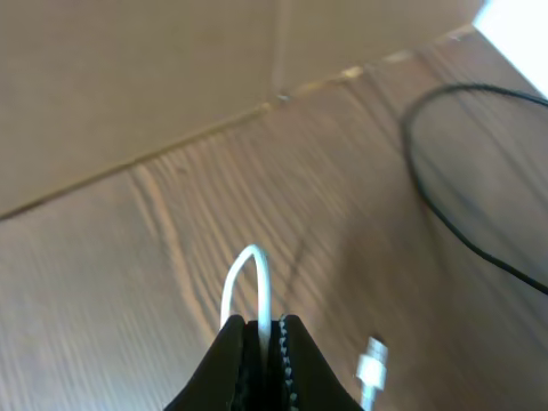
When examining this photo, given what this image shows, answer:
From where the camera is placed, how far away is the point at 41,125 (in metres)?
0.212

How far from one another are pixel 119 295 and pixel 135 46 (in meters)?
0.155

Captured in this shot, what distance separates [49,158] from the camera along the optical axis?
9.32 inches

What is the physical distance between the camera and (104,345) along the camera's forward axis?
231mm

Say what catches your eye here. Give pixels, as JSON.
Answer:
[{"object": "white cable", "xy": [264, 285]}]

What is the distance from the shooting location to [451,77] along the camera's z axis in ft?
1.117

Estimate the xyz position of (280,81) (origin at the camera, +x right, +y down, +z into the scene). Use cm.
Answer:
(0.5, -9.7, 29.0)

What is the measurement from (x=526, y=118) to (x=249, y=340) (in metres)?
0.351

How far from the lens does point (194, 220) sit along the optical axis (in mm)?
266

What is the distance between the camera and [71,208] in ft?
0.866

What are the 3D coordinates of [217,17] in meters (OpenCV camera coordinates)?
(-0.032, -0.106, 0.209)

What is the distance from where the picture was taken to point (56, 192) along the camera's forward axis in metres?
0.267

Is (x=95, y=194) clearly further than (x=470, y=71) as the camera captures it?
No

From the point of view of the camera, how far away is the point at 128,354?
23.0 cm

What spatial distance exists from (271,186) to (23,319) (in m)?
0.188

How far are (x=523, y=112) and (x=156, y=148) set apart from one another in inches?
12.46

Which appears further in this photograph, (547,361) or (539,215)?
(539,215)
